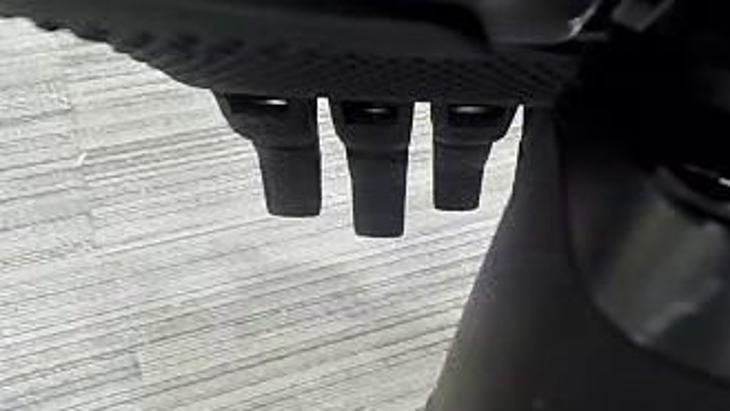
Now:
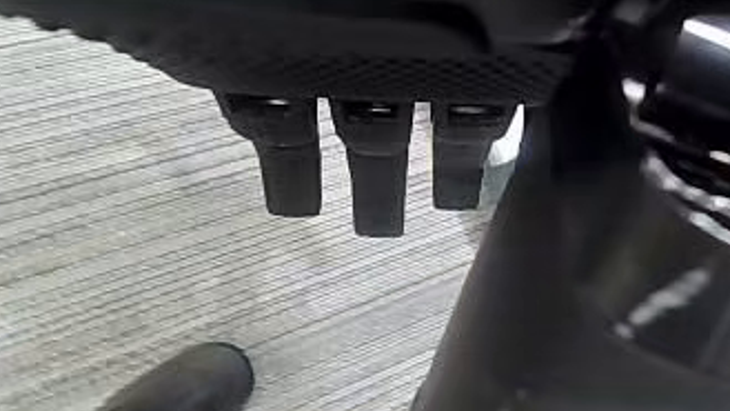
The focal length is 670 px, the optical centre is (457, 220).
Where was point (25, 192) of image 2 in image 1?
[247, 362]
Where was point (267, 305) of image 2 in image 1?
out of view
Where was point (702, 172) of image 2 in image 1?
on the gripper
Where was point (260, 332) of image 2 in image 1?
out of view
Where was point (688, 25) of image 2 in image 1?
moved
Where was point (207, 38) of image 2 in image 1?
on the gripper
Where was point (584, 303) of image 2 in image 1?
on the gripper
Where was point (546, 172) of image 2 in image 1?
on the gripper
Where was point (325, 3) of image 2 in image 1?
on the gripper
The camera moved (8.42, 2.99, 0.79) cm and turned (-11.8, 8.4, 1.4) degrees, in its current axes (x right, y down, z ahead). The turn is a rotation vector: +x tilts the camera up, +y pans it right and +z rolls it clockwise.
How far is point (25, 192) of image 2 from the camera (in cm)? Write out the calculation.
In image 1: (247, 362)
Lens distortion: small
Without the rotation = (247, 362) rotated by (11.8, -8.4, -1.4) degrees = (141, 232)
Disparity in x = 141 - 25 = 116 px
Pixels from centre = 141 - 457 = -316 px
Depth = (focal length * move right - pixels from centre * move ahead) / disparity = (670 * 8.42 - (-316) * 0.79) / 116 = (5641.4 - (-249.64)) / 116 = 5891.04 / 116 = 50.8 cm
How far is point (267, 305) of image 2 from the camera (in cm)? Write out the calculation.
In image 1: out of view, so can't triangulate
Depth ≈ 54.6 cm
